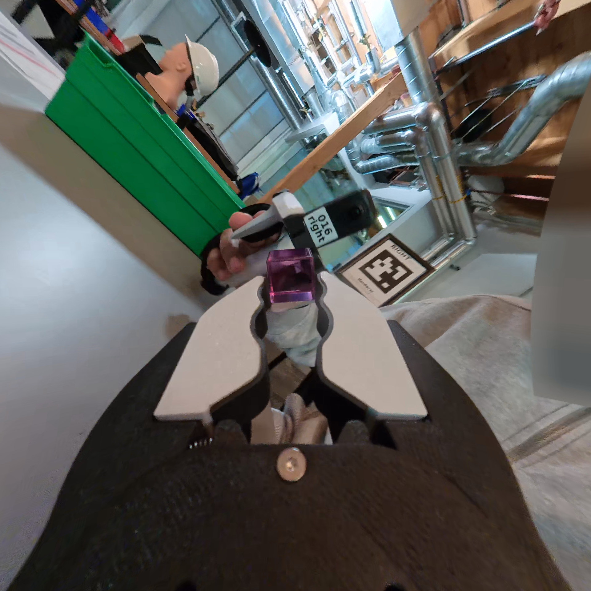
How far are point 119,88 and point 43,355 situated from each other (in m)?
0.329

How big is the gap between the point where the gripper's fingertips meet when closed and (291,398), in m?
0.361

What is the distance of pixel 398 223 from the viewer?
126.95 inches

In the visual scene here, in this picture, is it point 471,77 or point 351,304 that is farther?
point 471,77

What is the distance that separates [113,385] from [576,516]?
0.340 metres

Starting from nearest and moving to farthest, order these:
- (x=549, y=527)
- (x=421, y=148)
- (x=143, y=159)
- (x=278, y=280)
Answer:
1. (x=278, y=280)
2. (x=549, y=527)
3. (x=143, y=159)
4. (x=421, y=148)

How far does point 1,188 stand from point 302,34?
4.956m

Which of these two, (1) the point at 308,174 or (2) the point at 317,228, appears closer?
(2) the point at 317,228

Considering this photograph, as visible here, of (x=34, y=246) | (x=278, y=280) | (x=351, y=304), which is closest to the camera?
(x=351, y=304)

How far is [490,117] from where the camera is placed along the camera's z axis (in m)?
2.661

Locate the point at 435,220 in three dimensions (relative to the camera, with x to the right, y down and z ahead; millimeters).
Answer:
(1841, -988, 3269)

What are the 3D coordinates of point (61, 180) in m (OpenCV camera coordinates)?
(-0.217, -0.107, 0.230)

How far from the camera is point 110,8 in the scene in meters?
3.823

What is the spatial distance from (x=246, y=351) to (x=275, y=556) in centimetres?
4.9

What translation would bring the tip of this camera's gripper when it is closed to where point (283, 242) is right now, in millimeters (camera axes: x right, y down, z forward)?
(-13, -52, 142)

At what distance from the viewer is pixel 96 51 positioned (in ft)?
0.977

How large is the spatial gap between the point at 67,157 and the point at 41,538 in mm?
358

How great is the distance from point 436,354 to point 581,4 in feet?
8.545

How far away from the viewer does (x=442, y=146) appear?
7.579 feet

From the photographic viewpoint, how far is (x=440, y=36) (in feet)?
8.268

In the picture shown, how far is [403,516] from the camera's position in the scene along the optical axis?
0.043 meters

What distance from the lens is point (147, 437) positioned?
58mm

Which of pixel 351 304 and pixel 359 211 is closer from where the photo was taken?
pixel 351 304

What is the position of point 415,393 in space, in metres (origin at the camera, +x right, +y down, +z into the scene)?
(0.033, 0.027, 0.068)

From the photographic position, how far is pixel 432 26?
247.4 cm

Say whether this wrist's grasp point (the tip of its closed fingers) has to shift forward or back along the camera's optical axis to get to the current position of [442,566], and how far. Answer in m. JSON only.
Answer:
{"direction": "back", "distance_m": 0.106}

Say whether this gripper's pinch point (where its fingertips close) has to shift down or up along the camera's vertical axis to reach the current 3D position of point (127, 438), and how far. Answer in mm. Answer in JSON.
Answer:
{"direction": "down", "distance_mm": 43}
